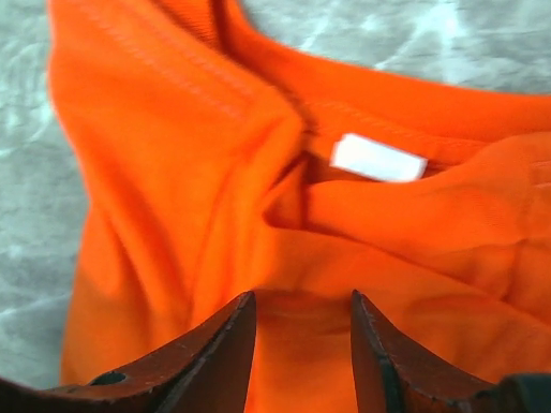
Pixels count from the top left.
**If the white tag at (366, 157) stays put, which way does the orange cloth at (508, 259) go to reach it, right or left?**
left

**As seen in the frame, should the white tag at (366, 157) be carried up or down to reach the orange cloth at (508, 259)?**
down

